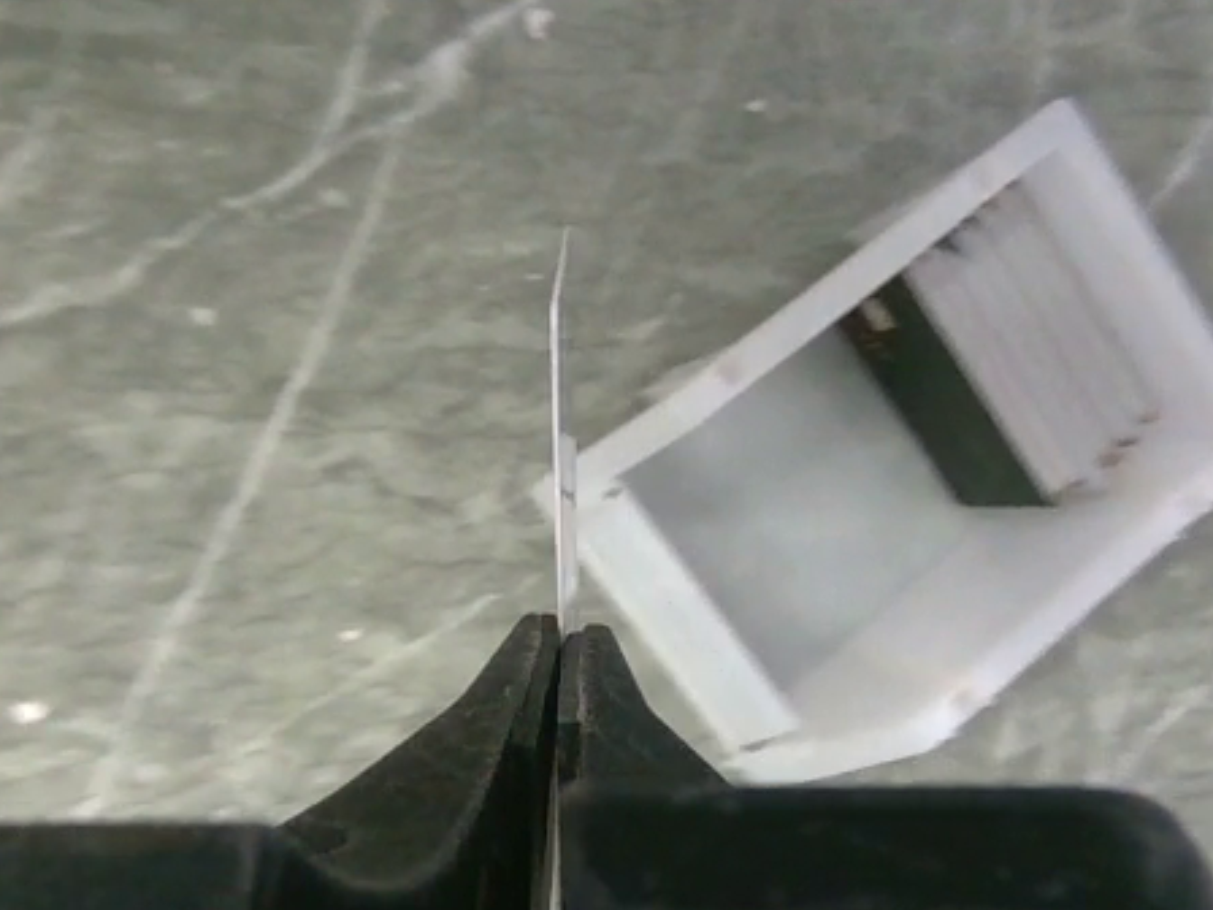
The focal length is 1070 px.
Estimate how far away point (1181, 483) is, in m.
0.30
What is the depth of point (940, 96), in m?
0.37
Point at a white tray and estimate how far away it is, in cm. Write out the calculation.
Position in the image: (656, 589)
Endpoints: (665, 671), (1181, 276)
Size in pixels = sqrt((1181 - 665)^2 + (671 - 276)^2) = 650 px
Physical size ≈ 18.7 cm
Depth = focal length * physical size / size in pixels = 1070 * 18.7 / 650 = 30.8 cm
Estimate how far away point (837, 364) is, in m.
0.36
